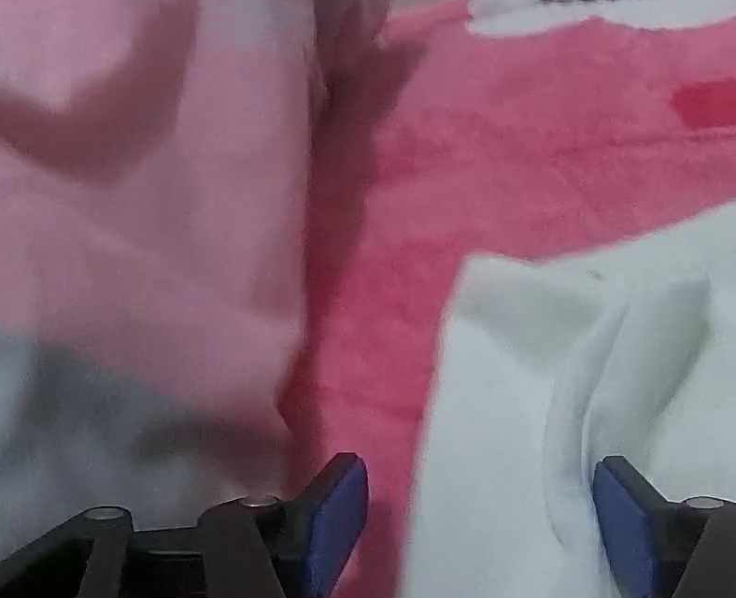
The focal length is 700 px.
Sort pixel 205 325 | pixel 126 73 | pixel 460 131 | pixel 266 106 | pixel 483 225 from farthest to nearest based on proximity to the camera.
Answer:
pixel 460 131 > pixel 483 225 > pixel 266 106 > pixel 126 73 > pixel 205 325

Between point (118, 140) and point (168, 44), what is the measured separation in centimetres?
4.1

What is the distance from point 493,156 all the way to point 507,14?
0.20 metres

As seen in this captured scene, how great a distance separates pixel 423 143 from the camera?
32.1 cm

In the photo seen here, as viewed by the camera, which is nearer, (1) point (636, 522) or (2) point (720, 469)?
(1) point (636, 522)

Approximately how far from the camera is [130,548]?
91 millimetres

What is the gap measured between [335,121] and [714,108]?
19.2 cm

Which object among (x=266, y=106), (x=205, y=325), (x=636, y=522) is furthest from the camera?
(x=266, y=106)

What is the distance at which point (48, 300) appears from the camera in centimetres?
12.9

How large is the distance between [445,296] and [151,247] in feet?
0.33

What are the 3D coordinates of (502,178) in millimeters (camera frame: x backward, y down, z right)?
(-276, -48, 53)

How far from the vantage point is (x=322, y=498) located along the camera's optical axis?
116 mm

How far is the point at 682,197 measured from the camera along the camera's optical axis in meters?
0.23

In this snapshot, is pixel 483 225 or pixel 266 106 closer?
pixel 266 106

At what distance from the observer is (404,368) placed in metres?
0.21

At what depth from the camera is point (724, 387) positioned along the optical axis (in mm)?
156

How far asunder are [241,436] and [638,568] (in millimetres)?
95

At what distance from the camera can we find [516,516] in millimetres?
147

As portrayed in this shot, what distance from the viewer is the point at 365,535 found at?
167 millimetres

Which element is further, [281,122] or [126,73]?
[281,122]

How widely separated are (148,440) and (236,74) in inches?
5.11

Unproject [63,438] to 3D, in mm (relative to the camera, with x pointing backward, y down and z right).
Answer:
(-122, 25, -58)

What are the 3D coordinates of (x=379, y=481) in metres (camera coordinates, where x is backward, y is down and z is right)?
(-0.179, 0.047, 0.002)
